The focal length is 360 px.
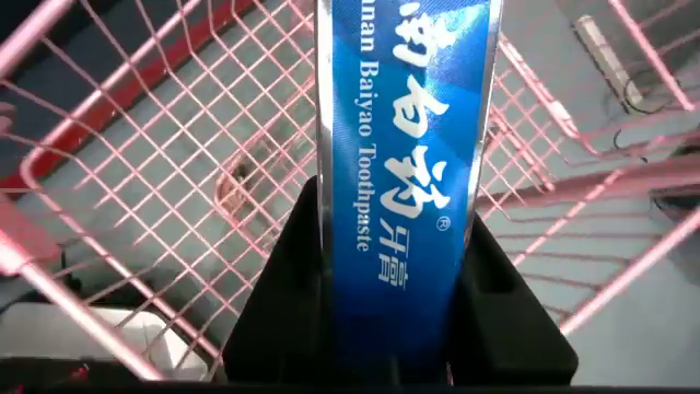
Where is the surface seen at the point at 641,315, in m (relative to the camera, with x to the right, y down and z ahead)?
(0.916, 0.356, 1.093)

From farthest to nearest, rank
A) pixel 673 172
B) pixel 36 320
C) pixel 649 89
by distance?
1. pixel 649 89
2. pixel 36 320
3. pixel 673 172

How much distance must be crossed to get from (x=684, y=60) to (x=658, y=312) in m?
0.777

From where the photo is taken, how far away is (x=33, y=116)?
741 millimetres

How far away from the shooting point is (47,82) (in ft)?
2.423

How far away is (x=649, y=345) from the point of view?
1.106m

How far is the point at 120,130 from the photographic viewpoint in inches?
34.30

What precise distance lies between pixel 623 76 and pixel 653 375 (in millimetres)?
936

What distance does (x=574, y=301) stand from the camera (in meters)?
1.072

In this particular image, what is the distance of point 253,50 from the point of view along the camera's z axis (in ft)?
2.873

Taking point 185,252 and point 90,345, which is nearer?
point 90,345

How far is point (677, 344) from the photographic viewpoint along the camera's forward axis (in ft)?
3.692

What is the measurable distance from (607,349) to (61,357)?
1.406 m

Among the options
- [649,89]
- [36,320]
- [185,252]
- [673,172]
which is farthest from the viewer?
[649,89]

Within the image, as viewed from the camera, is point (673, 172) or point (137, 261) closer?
point (673, 172)

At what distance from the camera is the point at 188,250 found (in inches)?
34.76

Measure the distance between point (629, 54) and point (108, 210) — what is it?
1511 millimetres

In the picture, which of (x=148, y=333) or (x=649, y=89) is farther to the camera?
(x=649, y=89)

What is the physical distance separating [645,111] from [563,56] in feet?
1.021

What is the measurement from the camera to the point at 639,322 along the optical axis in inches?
43.06

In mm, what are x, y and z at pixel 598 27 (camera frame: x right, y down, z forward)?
(746, -503, 1035)

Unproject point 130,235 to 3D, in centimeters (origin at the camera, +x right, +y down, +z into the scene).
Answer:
(-52.8, 9.0, 88.8)

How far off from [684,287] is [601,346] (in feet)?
1.088
